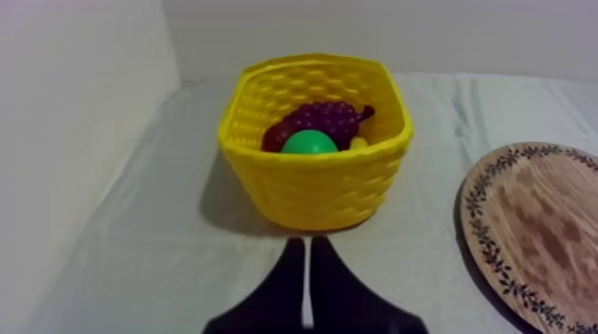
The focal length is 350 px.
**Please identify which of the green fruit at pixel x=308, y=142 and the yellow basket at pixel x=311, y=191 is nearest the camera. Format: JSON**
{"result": "yellow basket"}

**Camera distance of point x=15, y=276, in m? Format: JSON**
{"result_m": 0.290}

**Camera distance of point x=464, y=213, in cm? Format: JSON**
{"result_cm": 35.4}

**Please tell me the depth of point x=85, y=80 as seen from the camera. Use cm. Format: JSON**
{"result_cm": 42.6}

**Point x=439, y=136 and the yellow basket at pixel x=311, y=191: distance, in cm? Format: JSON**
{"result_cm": 26.6}

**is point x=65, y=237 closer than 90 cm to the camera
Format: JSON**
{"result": true}

